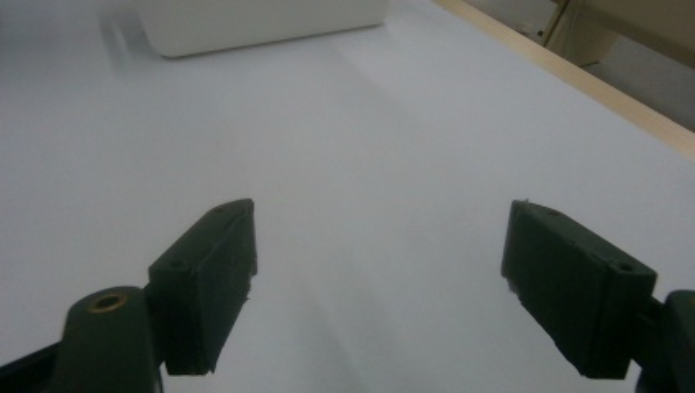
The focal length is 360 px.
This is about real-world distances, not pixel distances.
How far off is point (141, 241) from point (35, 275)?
0.052m

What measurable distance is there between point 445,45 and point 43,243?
41.0 centimetres

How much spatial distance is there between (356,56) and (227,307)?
346 mm

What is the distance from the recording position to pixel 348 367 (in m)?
0.173

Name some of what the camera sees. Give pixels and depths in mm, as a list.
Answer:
- bin (263,25): 354 mm

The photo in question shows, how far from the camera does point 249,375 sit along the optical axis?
0.167 metres

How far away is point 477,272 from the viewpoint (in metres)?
0.215

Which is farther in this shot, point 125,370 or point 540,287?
point 540,287

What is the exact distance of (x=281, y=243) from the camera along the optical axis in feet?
0.711

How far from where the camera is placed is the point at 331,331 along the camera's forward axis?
18.4 cm

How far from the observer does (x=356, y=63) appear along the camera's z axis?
0.367 meters

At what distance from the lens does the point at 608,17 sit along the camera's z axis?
1.415 meters

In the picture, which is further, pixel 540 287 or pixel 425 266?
pixel 425 266

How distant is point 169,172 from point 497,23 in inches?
19.97

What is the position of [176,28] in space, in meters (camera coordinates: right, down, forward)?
(-0.153, -0.151, 0.318)

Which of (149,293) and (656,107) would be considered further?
(656,107)

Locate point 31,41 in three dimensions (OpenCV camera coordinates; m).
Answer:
(-0.296, -0.145, 0.333)

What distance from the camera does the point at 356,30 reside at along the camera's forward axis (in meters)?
0.414
